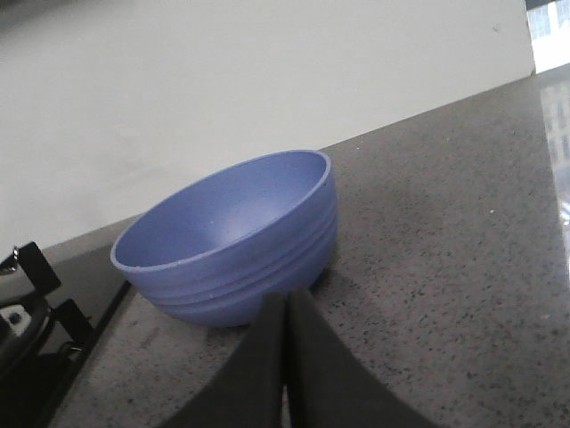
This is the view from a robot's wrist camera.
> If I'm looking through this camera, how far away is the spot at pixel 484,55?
52.1 cm
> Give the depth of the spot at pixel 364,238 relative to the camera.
31.8 cm
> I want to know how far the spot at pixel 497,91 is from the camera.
51.8 cm
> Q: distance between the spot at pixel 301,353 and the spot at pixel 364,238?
24.2 cm
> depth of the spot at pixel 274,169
33.7 cm
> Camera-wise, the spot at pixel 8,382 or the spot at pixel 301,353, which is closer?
The spot at pixel 301,353
